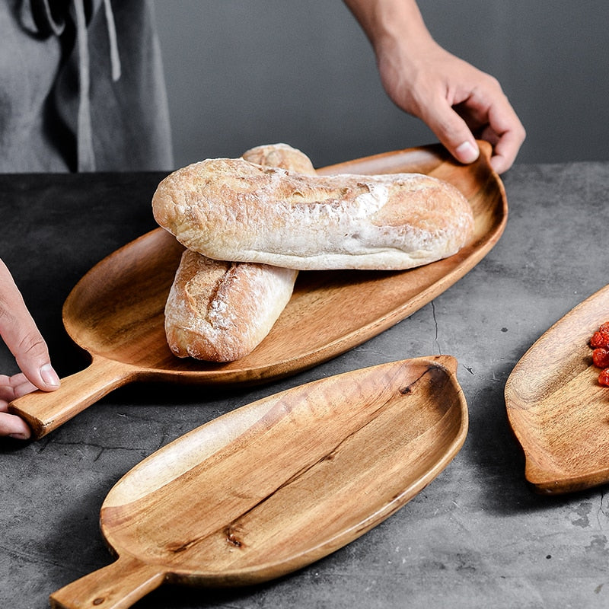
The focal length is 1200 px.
Could you check which is nearer to the camera, the spot at column 467, row 105 or the acacia wood platter at pixel column 302, row 324?

the acacia wood platter at pixel column 302, row 324

depth from camera for the crusty bread loaf at pixel column 312, row 215
In cm, please.

approx. 95.4 centimetres

What's the 3D distance the acacia wood platter at pixel column 302, row 324 to the crusty bread loaf at pixel column 312, row 215, in cm?

approx. 8.7 centimetres

